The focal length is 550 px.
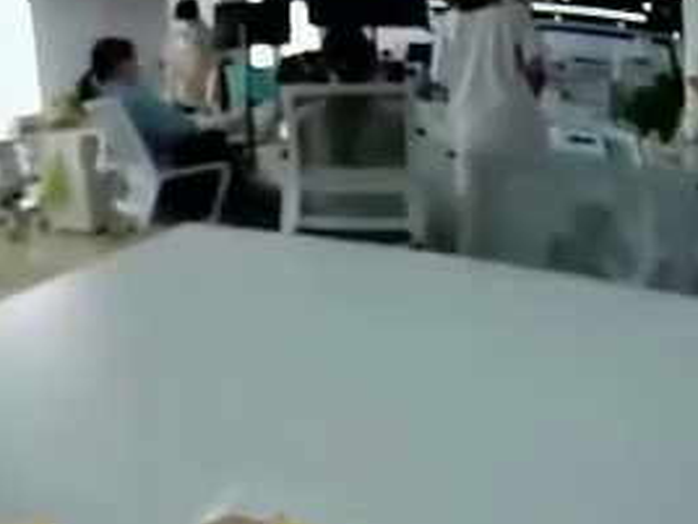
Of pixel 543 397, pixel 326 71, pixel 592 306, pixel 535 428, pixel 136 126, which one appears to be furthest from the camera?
pixel 136 126

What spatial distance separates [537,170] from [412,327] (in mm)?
439

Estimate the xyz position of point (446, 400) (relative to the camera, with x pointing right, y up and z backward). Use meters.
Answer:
(0.091, -0.118, -0.475)

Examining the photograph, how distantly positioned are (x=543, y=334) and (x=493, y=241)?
31.4cm

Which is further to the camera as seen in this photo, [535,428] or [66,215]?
[66,215]

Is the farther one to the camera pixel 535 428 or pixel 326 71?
pixel 326 71

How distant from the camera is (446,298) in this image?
0.695m

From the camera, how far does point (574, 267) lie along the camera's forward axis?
875 millimetres

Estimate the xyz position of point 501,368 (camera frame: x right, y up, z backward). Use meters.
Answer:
(0.155, -0.101, -0.528)

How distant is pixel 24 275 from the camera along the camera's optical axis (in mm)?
2776

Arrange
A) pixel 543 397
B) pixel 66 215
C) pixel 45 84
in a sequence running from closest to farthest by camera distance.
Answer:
pixel 543 397
pixel 66 215
pixel 45 84

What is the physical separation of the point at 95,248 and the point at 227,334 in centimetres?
306.7

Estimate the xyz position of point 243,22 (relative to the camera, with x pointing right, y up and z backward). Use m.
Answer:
(-0.640, 1.655, -3.520)

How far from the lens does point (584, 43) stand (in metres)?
5.396

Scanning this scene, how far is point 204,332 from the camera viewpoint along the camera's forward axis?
0.575 m

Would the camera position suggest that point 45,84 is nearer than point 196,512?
No

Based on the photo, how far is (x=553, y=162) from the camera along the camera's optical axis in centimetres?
89.4

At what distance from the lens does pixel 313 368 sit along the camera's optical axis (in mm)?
515

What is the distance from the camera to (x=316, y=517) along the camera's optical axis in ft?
1.091

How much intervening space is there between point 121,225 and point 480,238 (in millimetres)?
3298

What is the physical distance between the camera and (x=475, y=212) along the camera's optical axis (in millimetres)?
904

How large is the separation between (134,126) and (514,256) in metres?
1.637

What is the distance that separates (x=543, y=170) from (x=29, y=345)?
0.810m
